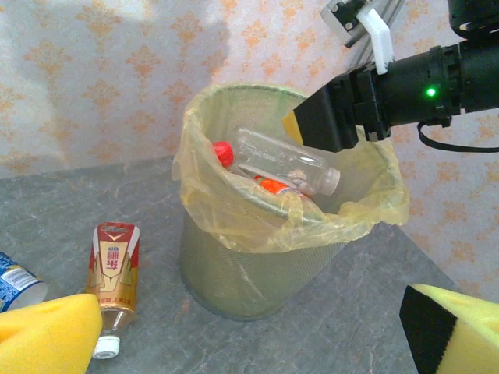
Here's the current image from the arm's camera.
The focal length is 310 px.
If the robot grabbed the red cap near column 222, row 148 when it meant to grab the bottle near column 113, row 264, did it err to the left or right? right
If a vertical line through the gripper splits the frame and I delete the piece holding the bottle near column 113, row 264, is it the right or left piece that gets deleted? left
